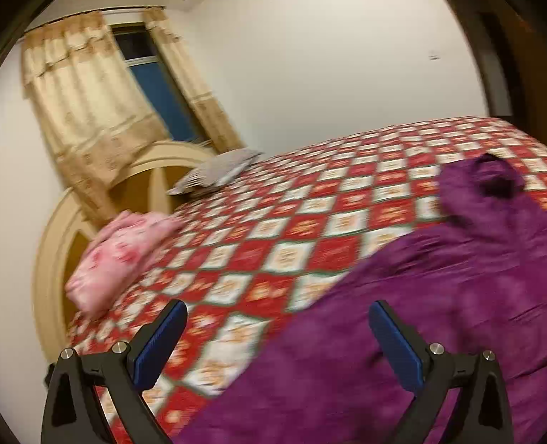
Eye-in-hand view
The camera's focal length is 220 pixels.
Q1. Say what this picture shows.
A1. A dark purple garment is spread out on a bed with a red and white patterned cover, with the black tips of a gripper in the foreground.

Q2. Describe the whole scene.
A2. The view is tilted and looks across a bed with a red and white checked cover, where a dark purple garment lies spread out. A pink cloth and a greyish pillow are further back on the left, near a curtain and a pale wall. Two black gripper fingers reach in from the bottom of the picture.

Q3. For the log: distance between the grey pillow located at [217, 170] and the folded pink cloth located at [121, 256]? In cm, please.
A3. 80.1

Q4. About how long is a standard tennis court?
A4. About 24 metres

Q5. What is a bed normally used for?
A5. A bed is normally used for sleeping or resting on.

Q6. What's the depth of the large purple garment located at [435, 294] in this frame? In cm, please.
A6. 18.2

Q7. Tell me the distance between the surface at [378, 231] and the surface at [166, 70]. In cm, please.
A7. 202.0

